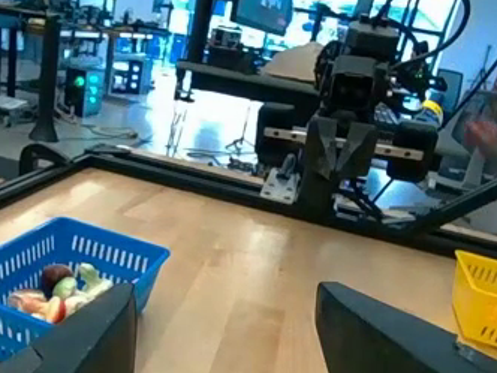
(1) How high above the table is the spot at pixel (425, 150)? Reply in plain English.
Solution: Its height is 157 millimeters.
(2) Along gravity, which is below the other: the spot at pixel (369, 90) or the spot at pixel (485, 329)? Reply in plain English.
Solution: The spot at pixel (485, 329) is lower.
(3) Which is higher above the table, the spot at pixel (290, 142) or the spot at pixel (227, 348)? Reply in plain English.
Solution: It's the spot at pixel (290, 142).
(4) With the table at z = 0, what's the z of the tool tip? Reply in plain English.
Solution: I'd estimate 180 millimeters.
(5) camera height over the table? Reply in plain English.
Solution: It's 238 millimeters up.
